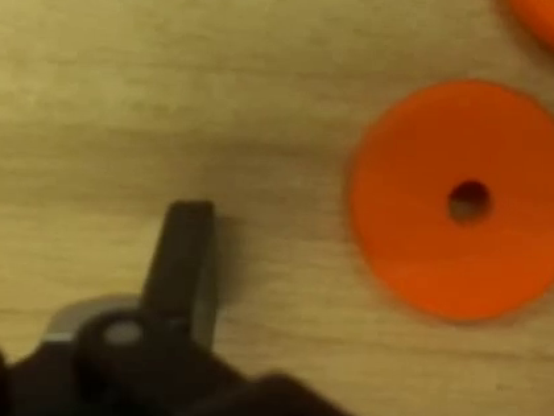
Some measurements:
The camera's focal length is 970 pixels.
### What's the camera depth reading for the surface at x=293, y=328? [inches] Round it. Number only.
6

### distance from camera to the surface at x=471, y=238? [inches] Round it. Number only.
6

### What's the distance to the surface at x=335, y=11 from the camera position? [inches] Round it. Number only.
6

